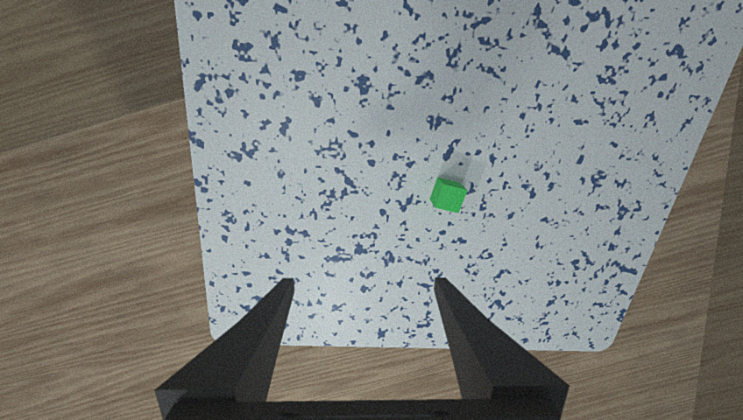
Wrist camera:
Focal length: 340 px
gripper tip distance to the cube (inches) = 8.0
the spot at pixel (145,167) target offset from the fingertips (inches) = 8.5 to the left, 0.3 up and 7.9 forward
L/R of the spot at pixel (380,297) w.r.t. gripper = right
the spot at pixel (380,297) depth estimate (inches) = 15.9
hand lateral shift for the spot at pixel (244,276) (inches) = 5.4 to the left
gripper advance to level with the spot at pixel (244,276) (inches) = 8.0
